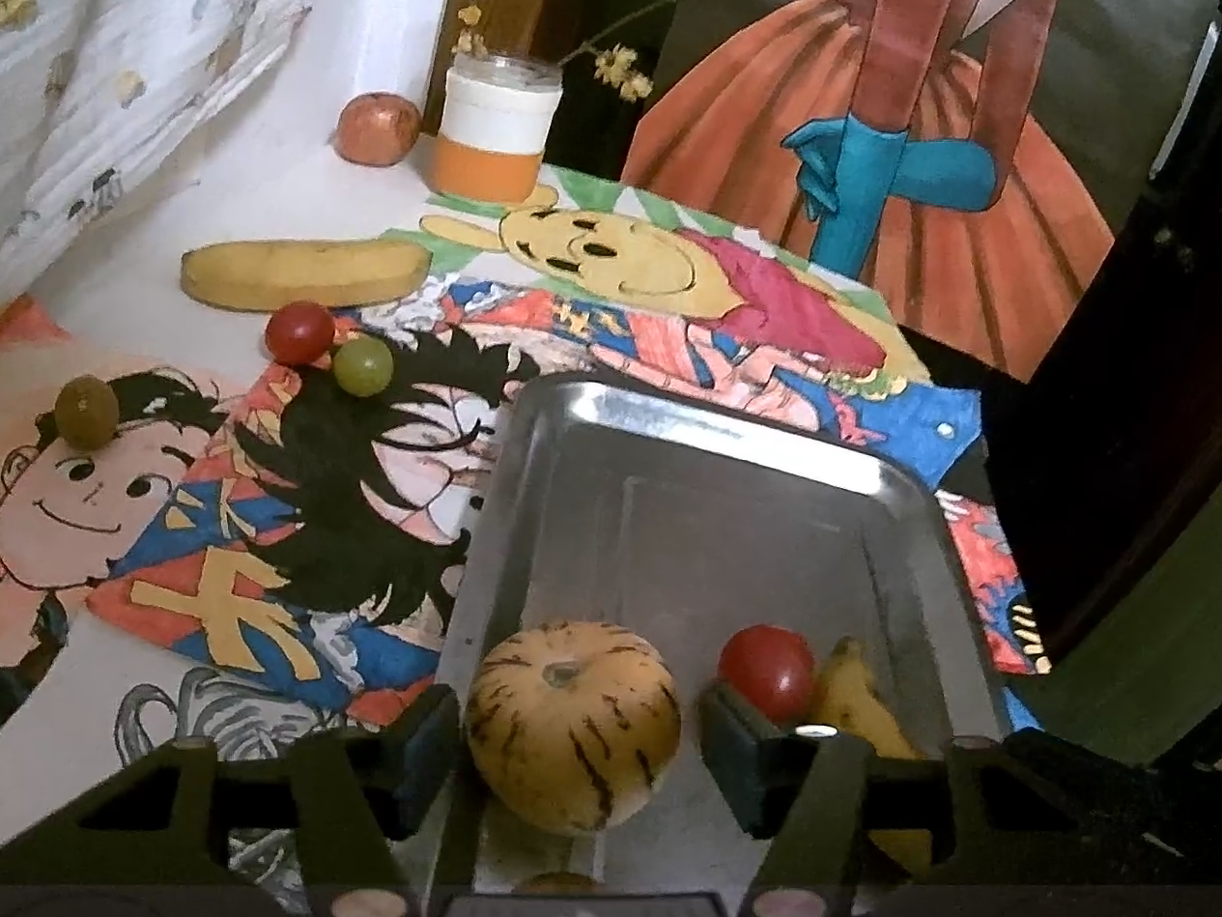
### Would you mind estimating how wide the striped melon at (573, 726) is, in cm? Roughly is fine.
5 centimetres

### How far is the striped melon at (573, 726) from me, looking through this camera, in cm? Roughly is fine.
15 centimetres

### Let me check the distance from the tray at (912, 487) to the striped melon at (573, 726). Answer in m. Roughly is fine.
0.25 metres

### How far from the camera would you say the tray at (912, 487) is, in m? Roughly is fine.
0.33 metres

